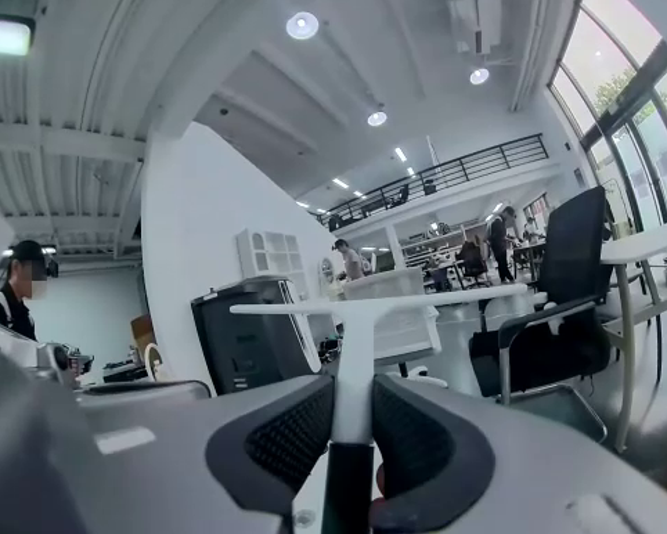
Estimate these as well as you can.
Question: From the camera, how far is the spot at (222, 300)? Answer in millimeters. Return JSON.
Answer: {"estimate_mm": 1225}

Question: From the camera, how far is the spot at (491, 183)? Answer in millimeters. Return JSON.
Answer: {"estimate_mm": 3881}

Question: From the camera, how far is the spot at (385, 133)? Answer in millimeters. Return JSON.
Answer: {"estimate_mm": 5044}

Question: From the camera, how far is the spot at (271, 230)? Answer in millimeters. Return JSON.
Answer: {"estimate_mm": 3252}

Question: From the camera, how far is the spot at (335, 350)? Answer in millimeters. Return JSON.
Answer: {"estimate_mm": 2403}

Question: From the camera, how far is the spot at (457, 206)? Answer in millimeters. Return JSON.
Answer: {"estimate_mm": 4611}

